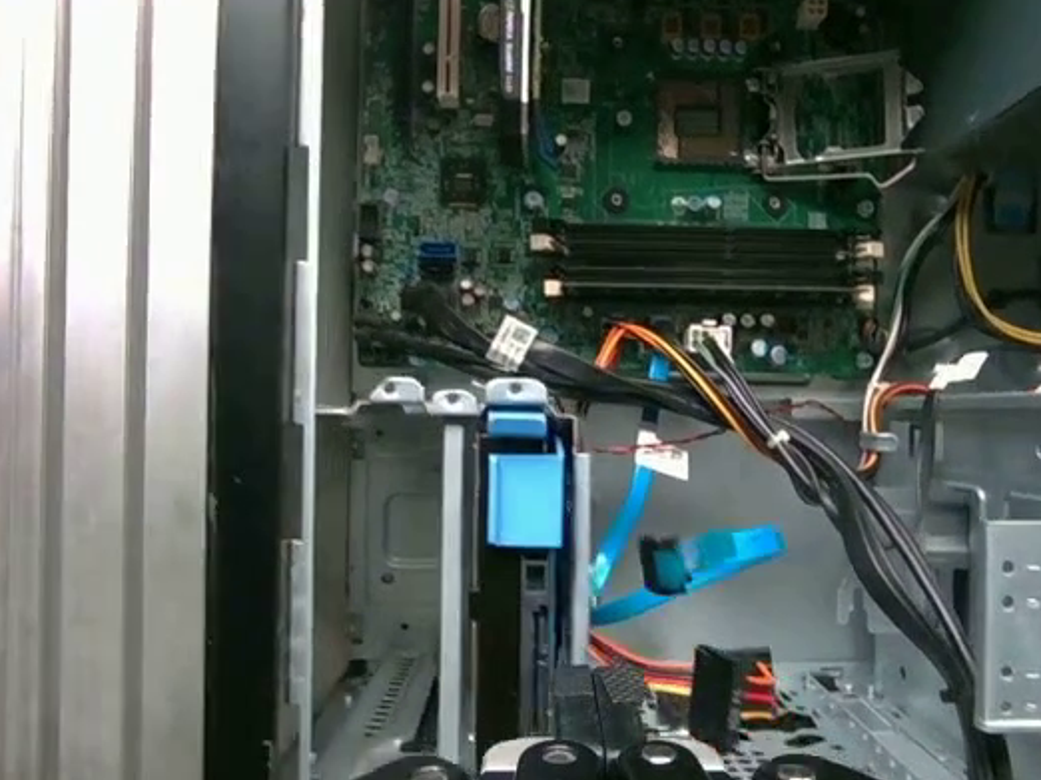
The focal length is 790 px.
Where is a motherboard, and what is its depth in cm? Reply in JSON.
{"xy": [639, 114], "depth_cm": 37.1}
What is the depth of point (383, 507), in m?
0.38
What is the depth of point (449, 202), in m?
0.37
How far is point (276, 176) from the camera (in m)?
0.21
